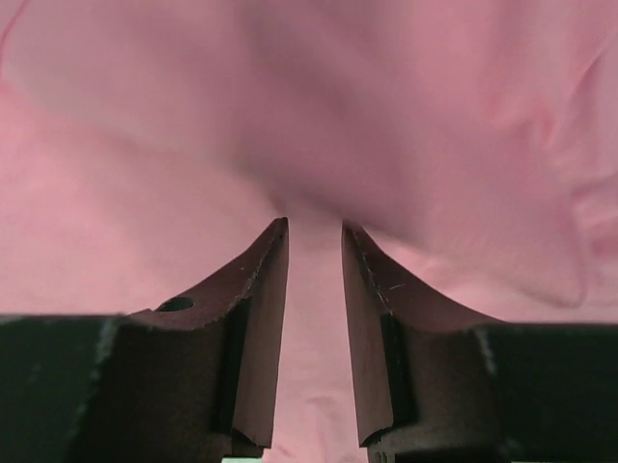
What's the camera depth reading for the spot at pixel [191, 259] in millimeters? A rough figure will do.
Estimated at 193 millimeters.
Give the 3D distance separating the pink t-shirt located at [145, 145] and the spot at pixel [39, 46]. Answer in millimeters. A rough figure will do.
approx 53 millimeters
Depth to the pink t-shirt located at [145, 145], please. Answer in millimeters. A rough figure will do.
The pink t-shirt located at [145, 145] sits about 162 millimeters away.
What's the spatial distance between the spot at pixel [42, 122] and the spot at pixel [343, 133] in millimeters? A rough figure will do.
I'd say 136 millimeters.
How distant is the spot at pixel [191, 259] from the spot at pixel [28, 283] in millimeters? A rough figure will do.
Roughly 114 millimeters in a straight line.
